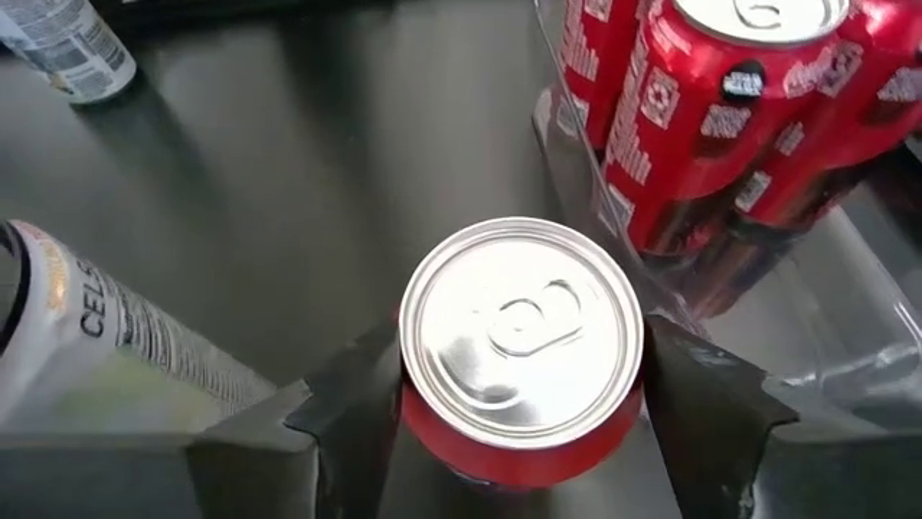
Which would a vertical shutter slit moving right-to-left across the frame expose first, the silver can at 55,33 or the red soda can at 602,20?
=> The red soda can
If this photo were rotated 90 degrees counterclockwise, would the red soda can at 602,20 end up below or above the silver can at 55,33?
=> Above
